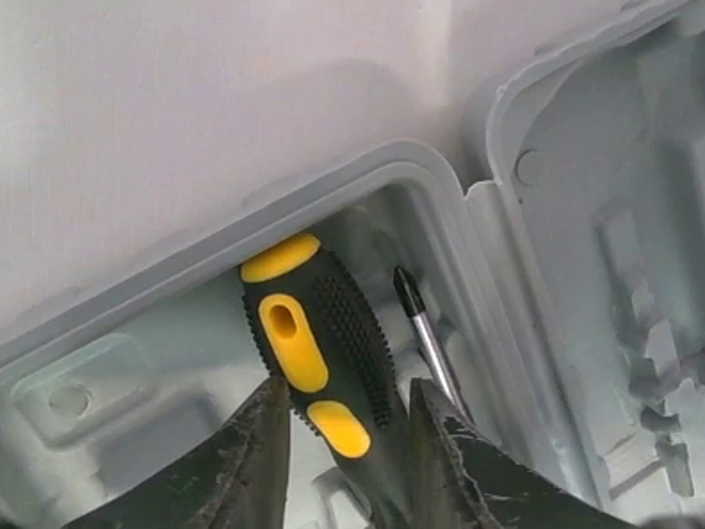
the screwdriver at <319, 349> to the spot at <631, 419> dist: 0.117 m
distance camera to the screwdriver at <319, 349>: 0.142 m
depth to the spot at <100, 403>: 0.152 m
deeper object, the spot at <631, 419> vs the spot at <303, 380>: the spot at <631, 419>
the spot at <301, 25> camera distance: 0.152 m
distance from camera to the spot at <632, 116>: 0.183 m
